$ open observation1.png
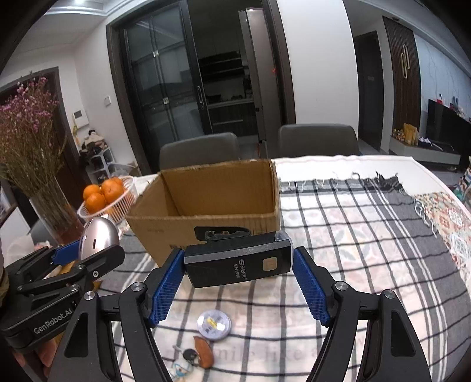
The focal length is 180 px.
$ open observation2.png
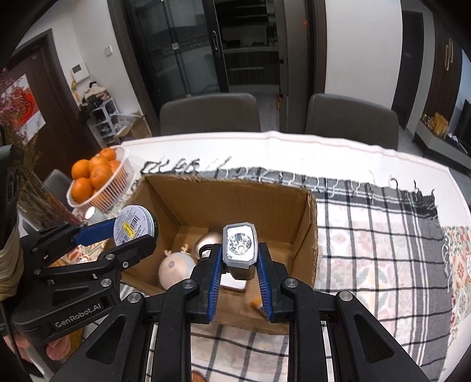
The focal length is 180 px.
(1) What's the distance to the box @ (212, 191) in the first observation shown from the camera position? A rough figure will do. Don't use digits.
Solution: Fourteen inches
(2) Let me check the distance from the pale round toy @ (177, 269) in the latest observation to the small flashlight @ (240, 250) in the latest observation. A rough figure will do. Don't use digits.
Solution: Eight inches
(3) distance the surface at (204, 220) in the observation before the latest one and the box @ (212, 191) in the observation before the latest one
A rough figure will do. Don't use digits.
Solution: Six inches
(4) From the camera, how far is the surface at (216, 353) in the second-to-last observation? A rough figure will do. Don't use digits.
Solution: Eight inches
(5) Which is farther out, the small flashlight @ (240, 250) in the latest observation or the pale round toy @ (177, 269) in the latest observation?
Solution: The pale round toy
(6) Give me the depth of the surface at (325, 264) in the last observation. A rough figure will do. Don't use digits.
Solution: Eleven inches
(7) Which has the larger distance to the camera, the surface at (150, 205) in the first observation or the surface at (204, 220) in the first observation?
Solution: The surface at (150, 205) in the first observation
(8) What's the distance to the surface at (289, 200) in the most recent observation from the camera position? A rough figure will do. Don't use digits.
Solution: Eight inches
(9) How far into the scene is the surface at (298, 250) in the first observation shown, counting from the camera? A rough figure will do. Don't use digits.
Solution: Four inches
